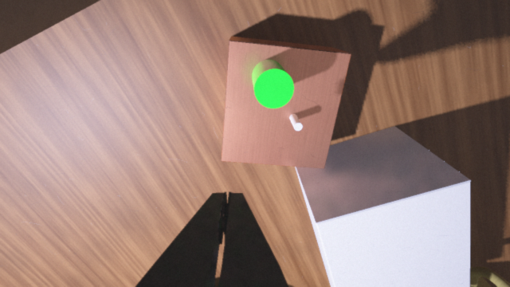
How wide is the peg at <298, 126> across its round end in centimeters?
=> Around 0.6 cm
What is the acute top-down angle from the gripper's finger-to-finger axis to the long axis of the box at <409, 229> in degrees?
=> Around 71°
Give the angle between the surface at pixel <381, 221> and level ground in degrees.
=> Around 0°
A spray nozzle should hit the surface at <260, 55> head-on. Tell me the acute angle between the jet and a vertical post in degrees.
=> Around 0°
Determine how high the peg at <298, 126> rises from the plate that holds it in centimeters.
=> Around 1.9 cm
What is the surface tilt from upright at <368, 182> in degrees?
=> Around 0°
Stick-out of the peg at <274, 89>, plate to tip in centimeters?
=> Around 3.8 cm
